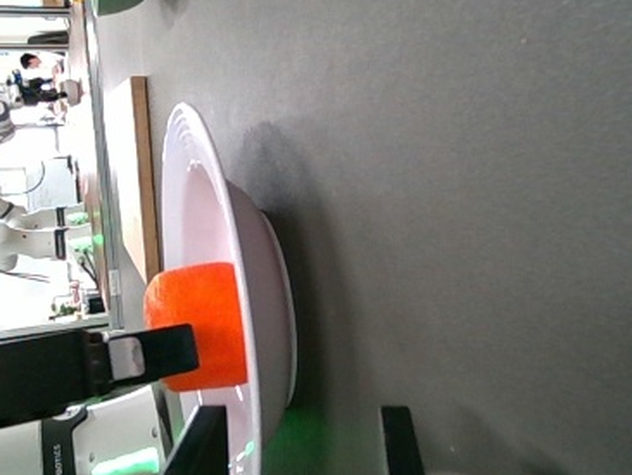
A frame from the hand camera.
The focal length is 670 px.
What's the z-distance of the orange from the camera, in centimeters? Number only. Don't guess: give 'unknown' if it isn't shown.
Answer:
30.9
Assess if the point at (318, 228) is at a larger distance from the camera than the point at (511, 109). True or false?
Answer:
True
